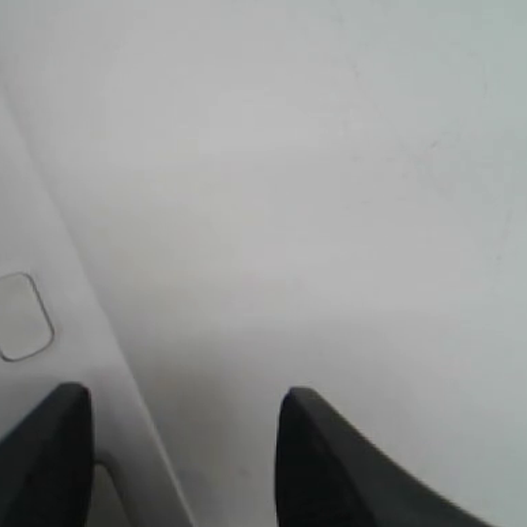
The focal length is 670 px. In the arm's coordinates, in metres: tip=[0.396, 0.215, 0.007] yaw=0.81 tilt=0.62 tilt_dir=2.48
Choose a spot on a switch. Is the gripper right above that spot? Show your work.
Switch: at (15, 313)
Spot straight below the gripper: (187, 469)
Offset right in the image: about -0.033 m
Offset up in the image: about 0.029 m
Image right, in the arm's axes = (cos(yaw), sin(yaw)) = (cos(0.81), sin(0.81)) = (0.689, 0.724)
Image up, in the arm's axes = (-sin(yaw), cos(yaw)) = (-0.724, 0.689)
Move = offset right * image right + offset up * image up = -0.033 * (0.689, 0.724) + 0.029 * (-0.724, 0.689) = (-0.044, -0.004) m
Goal = tip + move = (0.396, 0.215) + (-0.044, -0.004) = (0.352, 0.211) m
Distance to move = sqrt((-0.044)^2 + (-0.004)^2) = 0.044 m
Lined up (within 0.02 m)? 0.044 >= 0.02, so no
